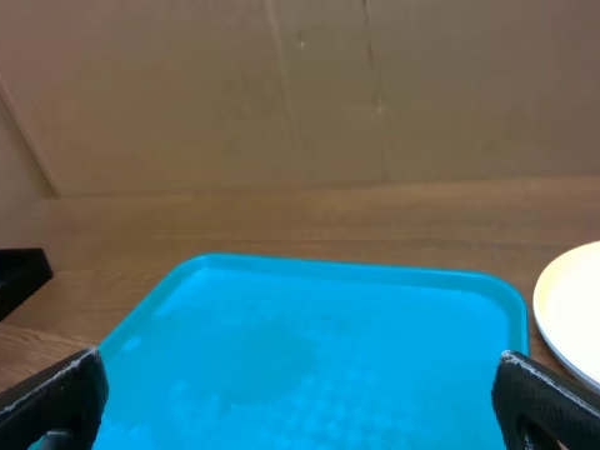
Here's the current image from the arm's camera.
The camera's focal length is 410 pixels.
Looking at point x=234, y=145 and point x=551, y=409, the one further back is point x=234, y=145.
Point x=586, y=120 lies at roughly 501 mm from the camera.
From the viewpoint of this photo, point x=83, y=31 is 731 mm away.
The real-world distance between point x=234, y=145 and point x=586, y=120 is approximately 529 mm.
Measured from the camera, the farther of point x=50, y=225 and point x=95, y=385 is point x=50, y=225.
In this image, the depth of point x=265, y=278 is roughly 500 mm.
